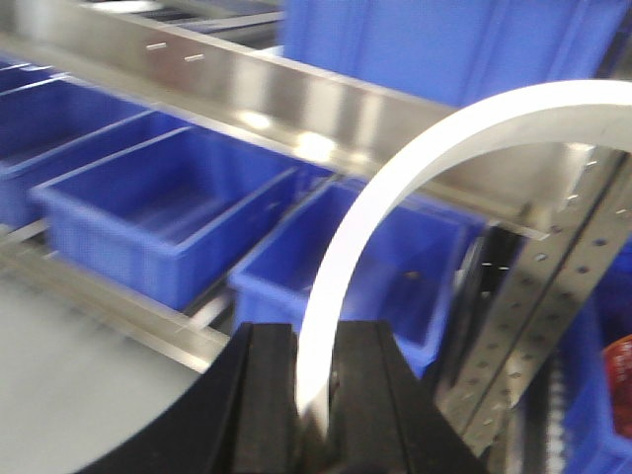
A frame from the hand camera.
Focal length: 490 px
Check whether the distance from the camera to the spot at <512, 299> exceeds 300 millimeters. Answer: Yes
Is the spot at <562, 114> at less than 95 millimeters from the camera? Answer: No
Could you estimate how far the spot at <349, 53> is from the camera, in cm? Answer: 56.2 centimeters
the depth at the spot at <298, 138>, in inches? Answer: 23.7 inches
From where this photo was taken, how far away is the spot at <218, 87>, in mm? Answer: 630 millimeters
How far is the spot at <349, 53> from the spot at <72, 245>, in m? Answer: 0.766 meters
